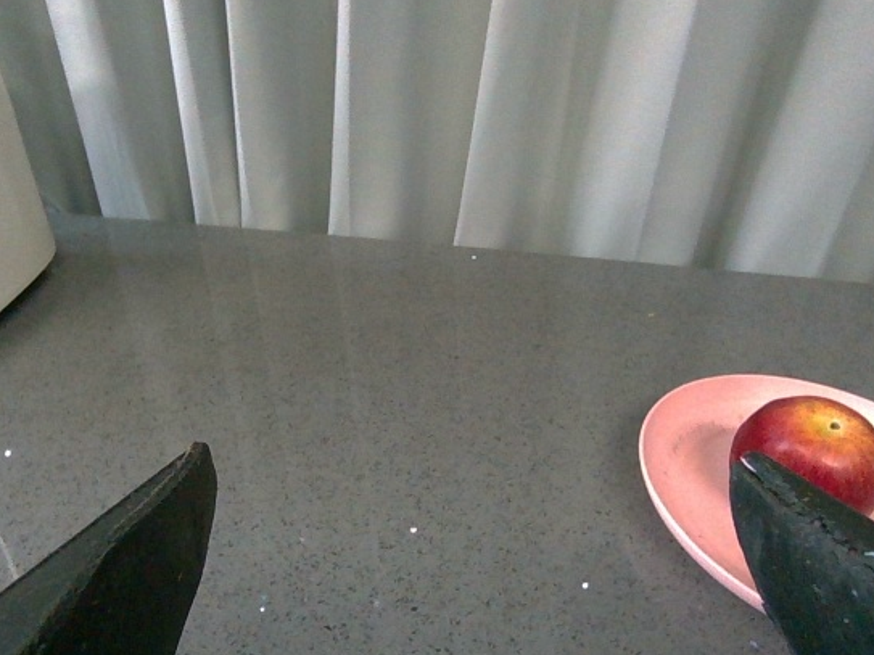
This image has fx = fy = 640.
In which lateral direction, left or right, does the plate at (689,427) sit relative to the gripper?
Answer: right
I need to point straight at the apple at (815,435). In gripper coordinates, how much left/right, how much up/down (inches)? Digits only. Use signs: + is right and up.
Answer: 8.8, -6.3
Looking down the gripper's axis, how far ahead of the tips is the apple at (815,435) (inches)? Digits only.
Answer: 8.2
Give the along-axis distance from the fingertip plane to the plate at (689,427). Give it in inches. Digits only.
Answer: 11.3
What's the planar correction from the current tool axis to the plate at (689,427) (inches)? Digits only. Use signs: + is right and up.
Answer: 7.6, -8.5
